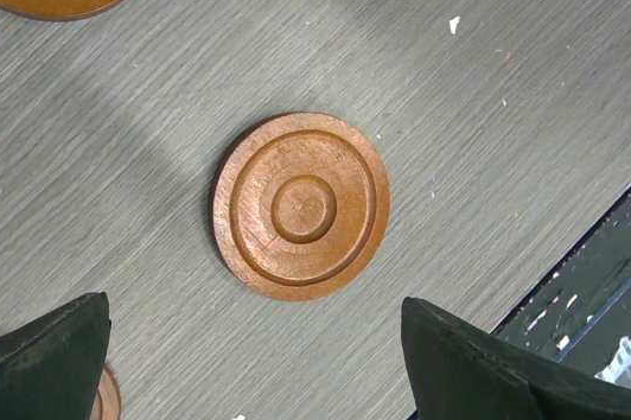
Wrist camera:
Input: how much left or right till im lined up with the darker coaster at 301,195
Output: 2.6 cm right
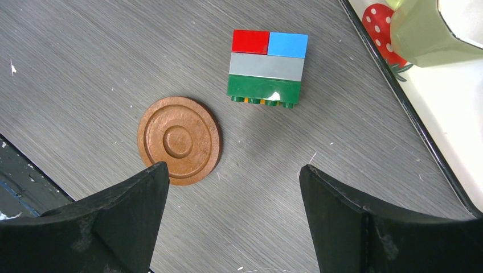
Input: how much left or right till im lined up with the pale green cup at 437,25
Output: 12.1 cm right
